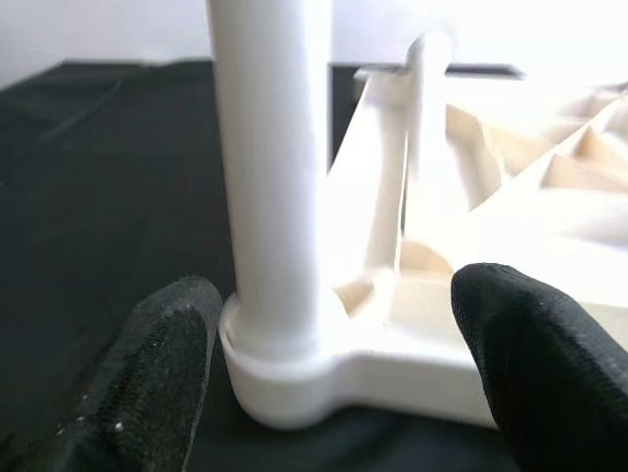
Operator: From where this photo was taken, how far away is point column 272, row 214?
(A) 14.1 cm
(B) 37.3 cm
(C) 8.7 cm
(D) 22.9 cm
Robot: (A)
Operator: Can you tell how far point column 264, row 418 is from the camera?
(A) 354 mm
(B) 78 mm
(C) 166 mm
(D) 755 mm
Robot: (C)
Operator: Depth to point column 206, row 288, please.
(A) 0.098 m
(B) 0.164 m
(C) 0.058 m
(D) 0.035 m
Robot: (A)
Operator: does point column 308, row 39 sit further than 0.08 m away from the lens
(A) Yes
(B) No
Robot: (A)
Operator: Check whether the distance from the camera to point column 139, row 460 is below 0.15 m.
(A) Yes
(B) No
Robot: (A)
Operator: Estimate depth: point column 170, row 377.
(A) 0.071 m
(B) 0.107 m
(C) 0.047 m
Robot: (A)
